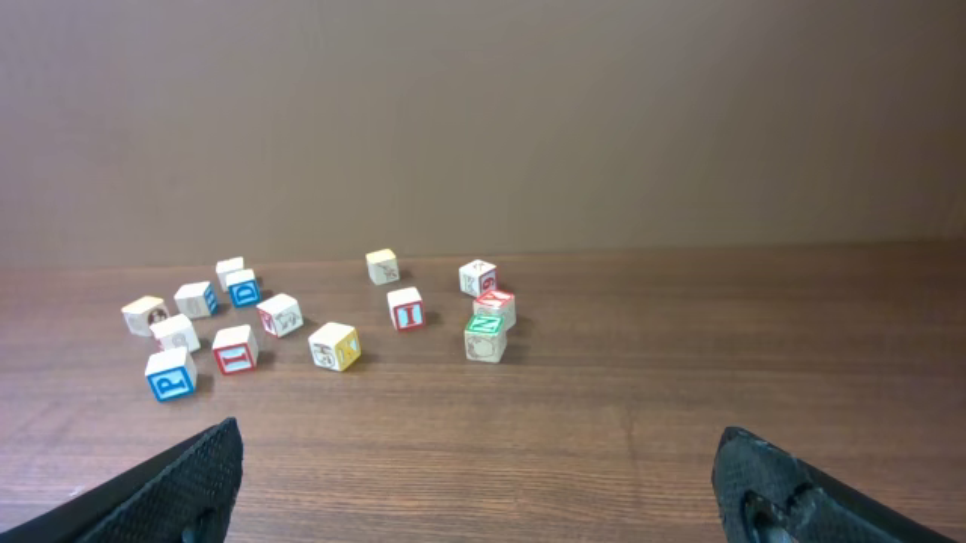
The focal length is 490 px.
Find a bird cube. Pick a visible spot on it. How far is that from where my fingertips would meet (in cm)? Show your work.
Where the fingertips would meet: pixel (477, 450), depth ≈ 9.5 cm
Bird cube: pixel (334, 341), depth ≈ 42.2 cm
Forward = object depth − fingertip depth = 42.2 − 9.5 = 32.7 cm
Right of the fingertips ≈ -12.4 cm
Down from the fingertips ≈ 2.7 cm
Straight-line distance = √(forward² + right² + down²) = √(32.7² + (-12.4)² + 2.7²) = 35.1 cm
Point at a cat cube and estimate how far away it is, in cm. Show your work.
Pixel: (279, 311)
Edge pixels: (271, 297), (289, 332)
Apparent size = √((289 − 271)² + (332 − 297)²) = 39 px
Real size ≈ 4.0 cm
Depth = focal length × real size ÷ apparent size = 490 × 4.0 ÷ 39 = 50.3 cm
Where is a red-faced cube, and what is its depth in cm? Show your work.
Pixel: (403, 299)
Edge pixels: (402, 290), (411, 327)
Apparent size = √((411 − 402)² + (327 − 290)²) = 38 px
Real size ≈ 3.7 cm
Depth = focal length × real size ÷ apparent size = 490 × 3.7 ÷ 38 = 47.7 cm
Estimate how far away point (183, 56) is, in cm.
55.6
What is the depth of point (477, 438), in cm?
34.7
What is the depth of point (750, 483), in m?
0.08
